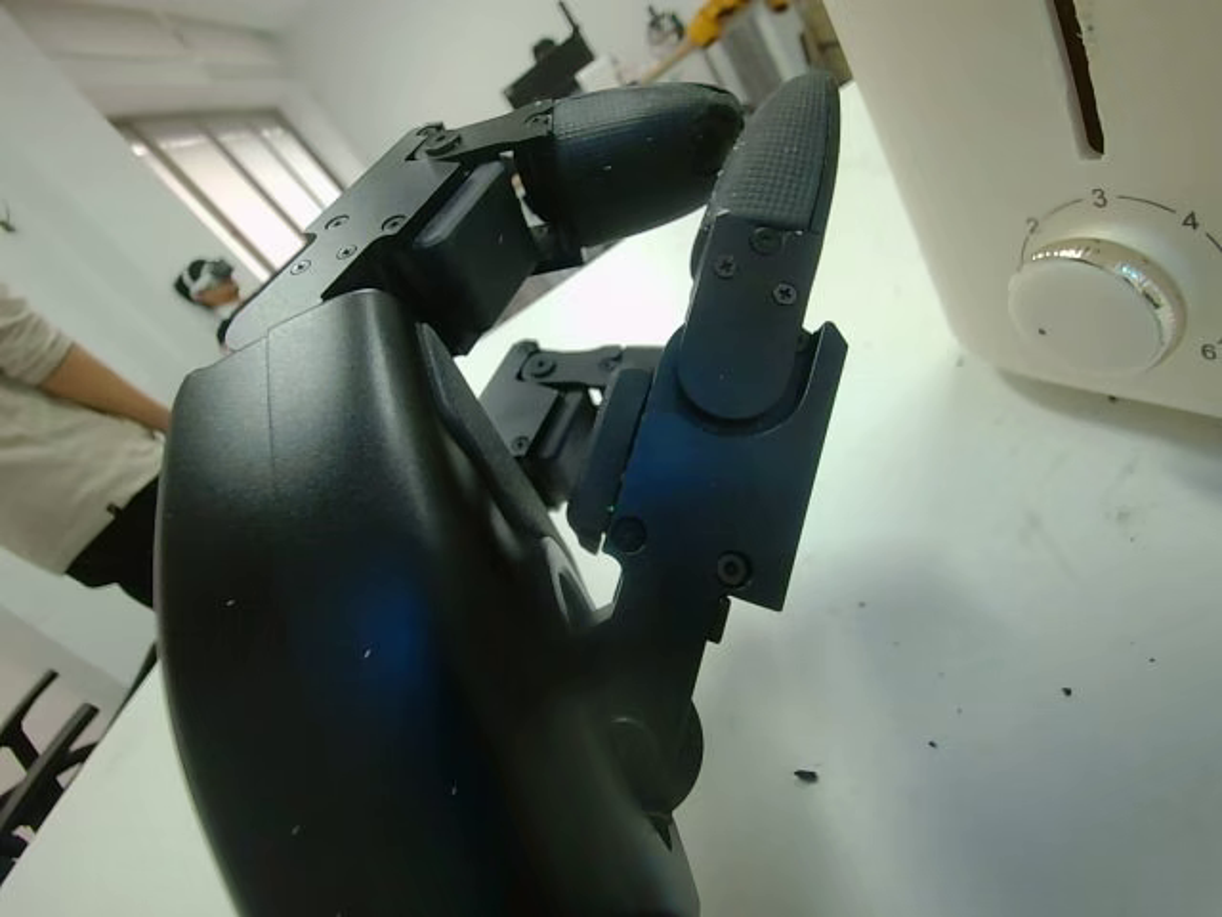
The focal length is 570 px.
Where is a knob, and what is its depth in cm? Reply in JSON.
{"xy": [1093, 304], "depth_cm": 10.2}
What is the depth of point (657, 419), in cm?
7.7
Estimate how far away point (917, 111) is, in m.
0.118
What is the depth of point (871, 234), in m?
0.284
